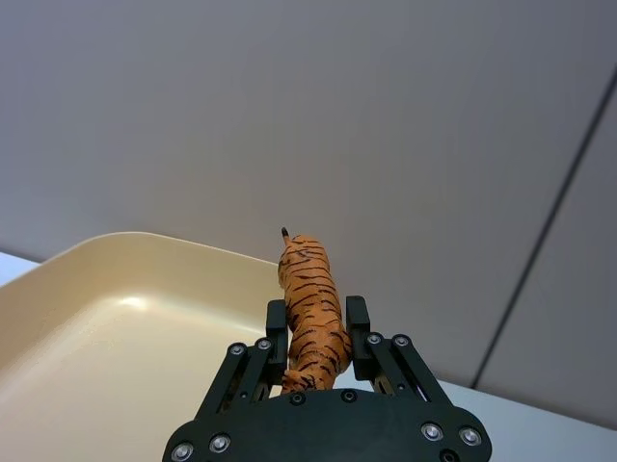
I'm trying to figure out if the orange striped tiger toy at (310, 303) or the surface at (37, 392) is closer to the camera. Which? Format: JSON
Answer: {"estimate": "orange striped tiger toy at (310, 303)"}
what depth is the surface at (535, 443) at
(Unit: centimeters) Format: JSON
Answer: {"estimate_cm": 33.5}
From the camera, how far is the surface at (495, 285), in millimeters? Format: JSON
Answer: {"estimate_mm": 342}
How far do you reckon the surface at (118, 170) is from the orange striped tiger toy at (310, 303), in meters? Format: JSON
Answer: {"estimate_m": 0.304}
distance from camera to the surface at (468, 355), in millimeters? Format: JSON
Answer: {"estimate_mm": 378}
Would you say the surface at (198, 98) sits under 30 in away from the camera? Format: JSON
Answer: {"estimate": true}
